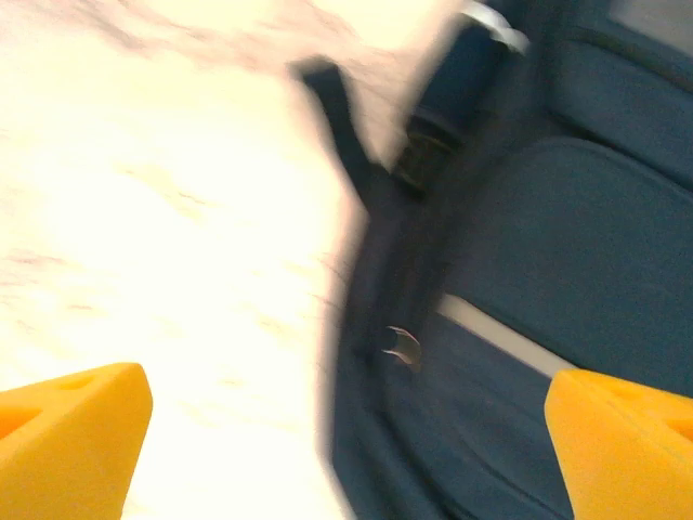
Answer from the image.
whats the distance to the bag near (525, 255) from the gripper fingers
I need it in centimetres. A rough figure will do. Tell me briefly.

approx 16 centimeters

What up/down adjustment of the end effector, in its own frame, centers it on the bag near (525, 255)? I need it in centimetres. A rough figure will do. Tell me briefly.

You'd move 3 centimeters down.

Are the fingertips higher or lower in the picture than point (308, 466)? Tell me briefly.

In the picture, the fingertips appear higher than point (308, 466).

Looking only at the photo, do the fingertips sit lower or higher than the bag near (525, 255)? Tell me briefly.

The fingertips are lower in the photo.

